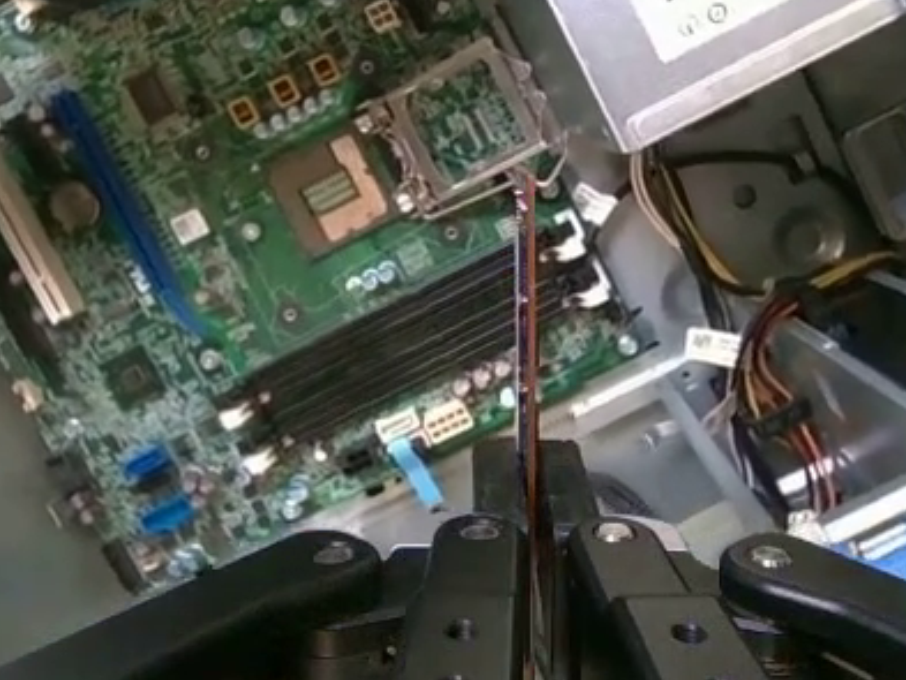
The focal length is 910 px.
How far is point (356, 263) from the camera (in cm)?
37.2
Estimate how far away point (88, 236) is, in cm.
37.3
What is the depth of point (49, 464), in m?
0.38
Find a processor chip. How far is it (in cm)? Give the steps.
Pixel: (330, 197)
Endpoints: (304, 146), (353, 235)
Apparent span = sqrt((353 - 304)^2 + (235 - 146)^2) = 102 px
Real span: about 4.1 cm
Depth = focal length * real span / apparent span = 910 * 4.1 / 102 = 36.6 cm
